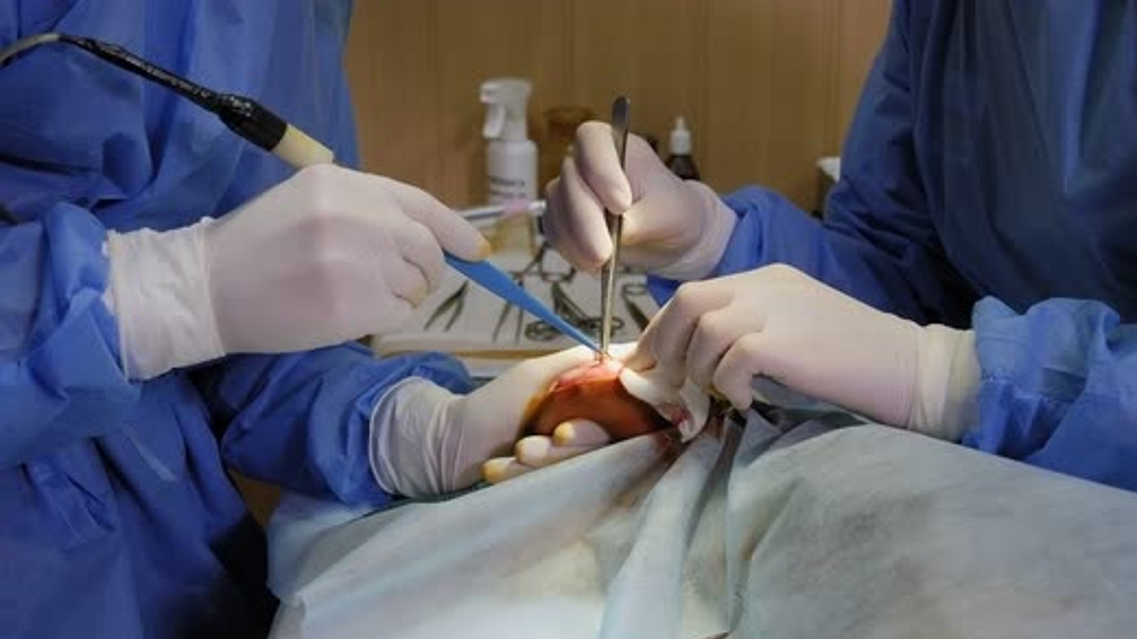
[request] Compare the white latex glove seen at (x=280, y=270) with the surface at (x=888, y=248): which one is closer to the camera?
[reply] The white latex glove seen at (x=280, y=270)
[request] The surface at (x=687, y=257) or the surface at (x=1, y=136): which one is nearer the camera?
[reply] The surface at (x=1, y=136)
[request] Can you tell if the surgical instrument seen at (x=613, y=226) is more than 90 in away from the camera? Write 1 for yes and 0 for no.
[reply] 0
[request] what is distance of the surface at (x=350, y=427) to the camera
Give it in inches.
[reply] 40.9 in
